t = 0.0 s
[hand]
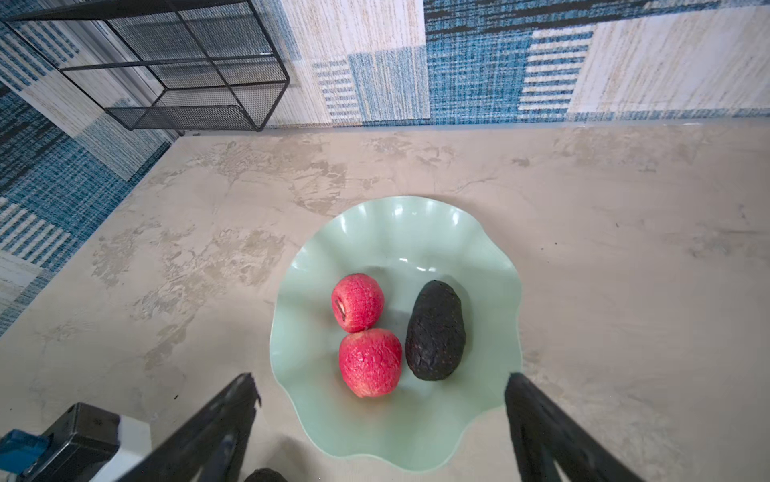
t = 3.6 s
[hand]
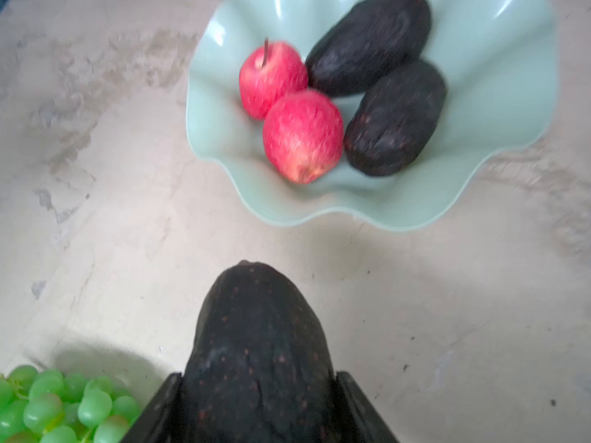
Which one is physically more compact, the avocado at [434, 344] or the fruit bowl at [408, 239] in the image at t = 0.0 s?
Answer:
the avocado
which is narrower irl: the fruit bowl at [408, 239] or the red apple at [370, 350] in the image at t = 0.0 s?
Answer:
the red apple
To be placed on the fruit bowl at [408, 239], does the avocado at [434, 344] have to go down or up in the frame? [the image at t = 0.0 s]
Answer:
up
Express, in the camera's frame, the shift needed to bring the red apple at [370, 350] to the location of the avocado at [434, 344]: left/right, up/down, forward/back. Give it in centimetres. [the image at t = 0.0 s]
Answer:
right 5.5 cm, up 0.7 cm, back 0.6 cm
